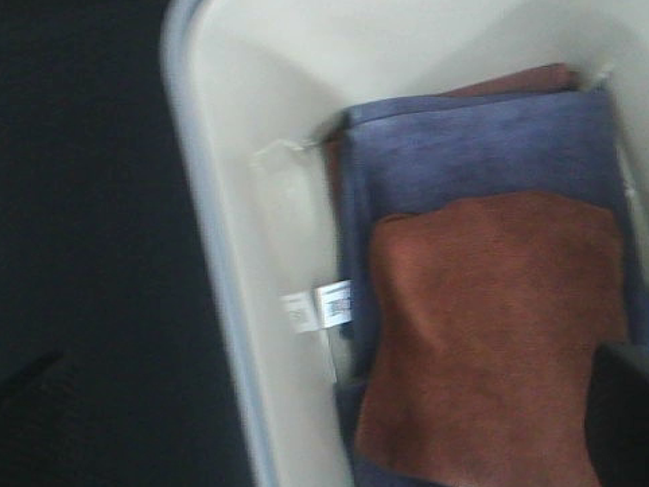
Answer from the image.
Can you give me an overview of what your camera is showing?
I'm looking into a whitish bin with rounded corners that holds a pile of reddish-brown and blue-grey cloths. A reddish-brown one lies on top, and small white labels stick out at the side of the pile. The area outside the bin is very dark.

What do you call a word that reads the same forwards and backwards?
A palindrome

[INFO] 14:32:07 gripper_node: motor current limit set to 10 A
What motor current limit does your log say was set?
The motor current limit was set to 10 A.

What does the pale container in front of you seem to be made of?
Smooth, hard plastic

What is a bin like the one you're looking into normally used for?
It is normally used for holding and storing things.

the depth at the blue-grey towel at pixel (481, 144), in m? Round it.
0.42 m

